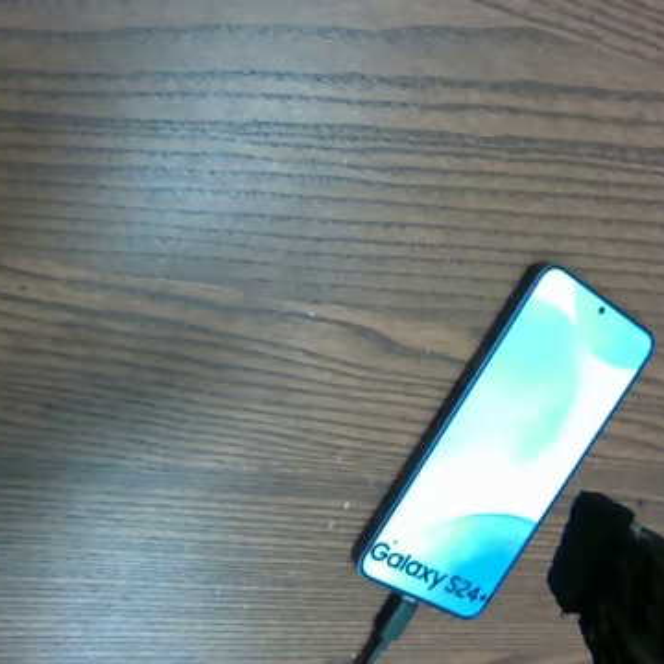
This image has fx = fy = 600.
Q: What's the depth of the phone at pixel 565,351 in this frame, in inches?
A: About 10.1 inches.
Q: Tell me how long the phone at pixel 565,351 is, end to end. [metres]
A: About 0.155 metres.
